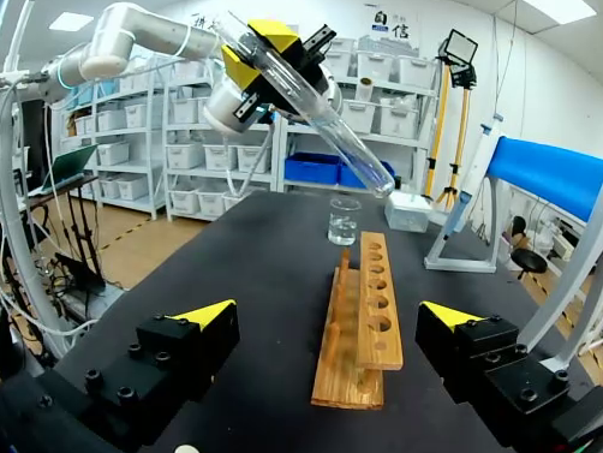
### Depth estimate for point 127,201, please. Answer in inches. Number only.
97.6

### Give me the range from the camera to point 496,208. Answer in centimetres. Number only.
36.6

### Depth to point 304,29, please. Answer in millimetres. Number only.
1927

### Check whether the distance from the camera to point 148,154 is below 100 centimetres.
No.

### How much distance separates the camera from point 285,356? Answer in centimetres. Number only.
25.9

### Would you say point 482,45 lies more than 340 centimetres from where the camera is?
No.

